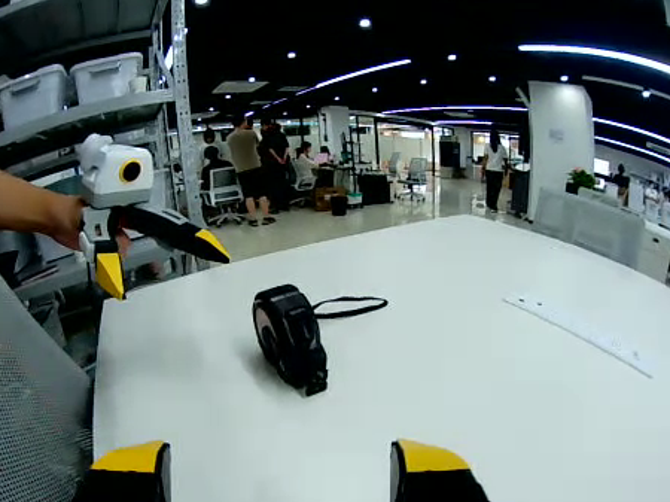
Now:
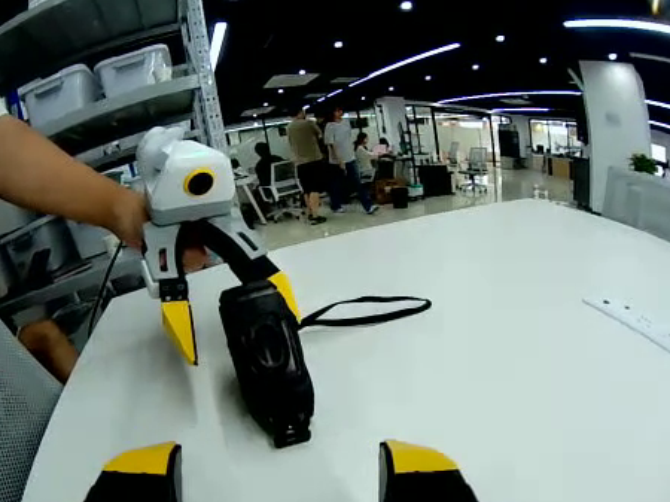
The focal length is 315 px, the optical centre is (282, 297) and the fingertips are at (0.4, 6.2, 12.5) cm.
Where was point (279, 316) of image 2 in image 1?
[307, 308]
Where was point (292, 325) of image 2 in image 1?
[312, 314]
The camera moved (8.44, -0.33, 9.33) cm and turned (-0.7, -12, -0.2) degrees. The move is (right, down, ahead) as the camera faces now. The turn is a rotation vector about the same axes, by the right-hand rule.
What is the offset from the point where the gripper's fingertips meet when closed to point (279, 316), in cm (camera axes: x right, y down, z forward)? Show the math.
Match in image 1: (307, 308)
Lens distortion: small
Without the rotation = (307, 308) rotated by (0.7, 12, 0.2) degrees = (375, 305)
Shift in x = 375 - 279 = 96 px
Pixels from centre = 375 - 282 = 93 px
Depth = (focal length * move right - pixels from centre * move ahead) / shift = (315 * 8.44 - 93 * 9.33) / 96 = (2658.6 - 867.69) / 96 = 1790.91 / 96 = 18.7 cm
Right of the camera = (x - centre x) * depth / focal length = (279 - 282) * 18.7 / 315 = -0.2 cm
Down from the camera = (y - centre y) * depth / focal length = (316 - 297) * 18.7 / 315 = 1.1 cm
Offset = (right, down, depth) - fingertips = (-0.2, 1.1, 18.7) - (0.4, 6.2, 12.5) = (-0.6, -5.1, 6.2) cm
Between the fingers? no
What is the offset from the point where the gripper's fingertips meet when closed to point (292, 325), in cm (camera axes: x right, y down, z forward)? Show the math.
Match in image 1: (312, 314)
Lens distortion: small
Without the rotation = (312, 314) rotated by (0.7, 12, 0.2) degrees = (381, 311)
Shift in x = 381 - 292 = 89 px
Pixels from centre = 381 - 282 = 99 px
Depth = (focal length * move right - pixels from centre * move ahead) / shift = (315 * 8.44 - 99 * 9.33) / 89 = (2658.6 - 923.67) / 89 = 1734.93 / 89 = 19.5 cm
Right of the camera = (x - centre x) * depth / focal length = (292 - 282) * 19.5 / 315 = 0.6 cm
Down from the camera = (y - centre y) * depth / focal length = (325 - 297) * 19.5 / 315 = 1.7 cm
Offset = (right, down, depth) - fingertips = (0.6, 1.7, 19.5) - (0.4, 6.2, 12.5) = (0.2, -4.5, 7.0) cm
Between the fingers? no
